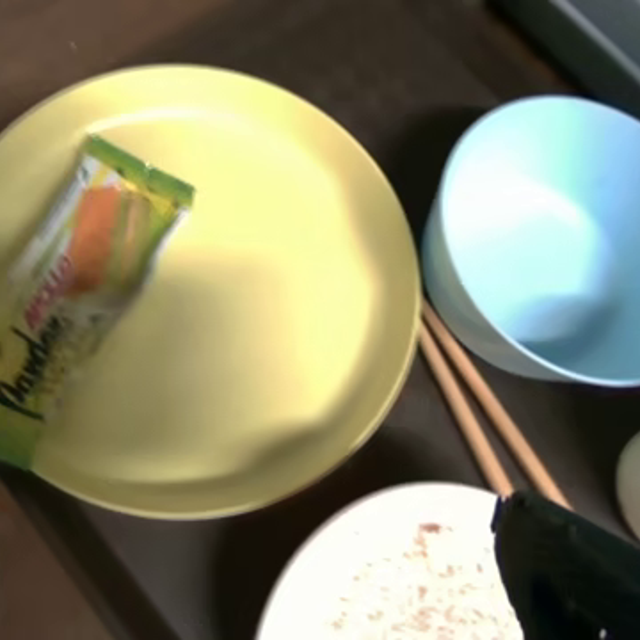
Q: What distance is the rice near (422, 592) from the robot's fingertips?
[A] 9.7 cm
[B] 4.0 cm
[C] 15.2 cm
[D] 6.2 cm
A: C
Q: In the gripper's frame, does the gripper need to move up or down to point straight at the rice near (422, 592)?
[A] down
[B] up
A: A
